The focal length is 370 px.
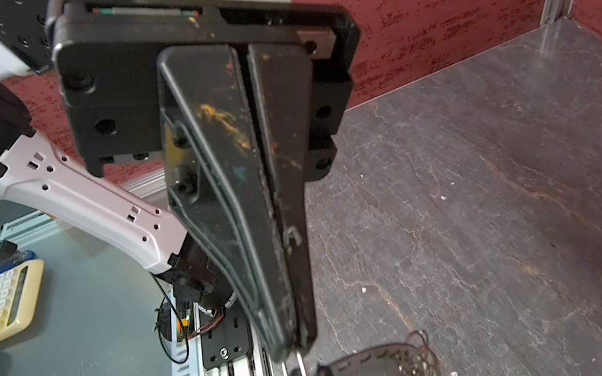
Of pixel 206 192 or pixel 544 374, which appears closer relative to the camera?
pixel 206 192

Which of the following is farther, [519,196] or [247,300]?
[519,196]

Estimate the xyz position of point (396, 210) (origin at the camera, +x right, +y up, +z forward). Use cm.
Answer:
(14.8, -3.2, 58.3)

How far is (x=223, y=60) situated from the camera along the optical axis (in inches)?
4.14

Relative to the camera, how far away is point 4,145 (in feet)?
1.185

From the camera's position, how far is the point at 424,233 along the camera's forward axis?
54.8 cm

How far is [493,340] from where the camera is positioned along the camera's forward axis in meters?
0.448

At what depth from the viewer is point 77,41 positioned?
0.096m

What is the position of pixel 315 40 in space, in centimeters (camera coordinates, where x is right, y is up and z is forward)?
(0.5, 5.2, 13.8)

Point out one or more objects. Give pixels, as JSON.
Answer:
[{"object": "split rings", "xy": [417, 375]}]

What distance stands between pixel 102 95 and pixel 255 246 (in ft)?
0.209

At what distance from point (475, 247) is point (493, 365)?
5.58 inches

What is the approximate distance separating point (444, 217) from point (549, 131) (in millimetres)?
222

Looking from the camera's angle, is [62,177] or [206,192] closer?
[206,192]

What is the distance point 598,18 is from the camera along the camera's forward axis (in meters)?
0.684

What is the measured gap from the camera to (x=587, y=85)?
0.619 meters

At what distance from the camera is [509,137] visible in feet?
1.979

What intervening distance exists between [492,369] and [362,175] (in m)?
0.318
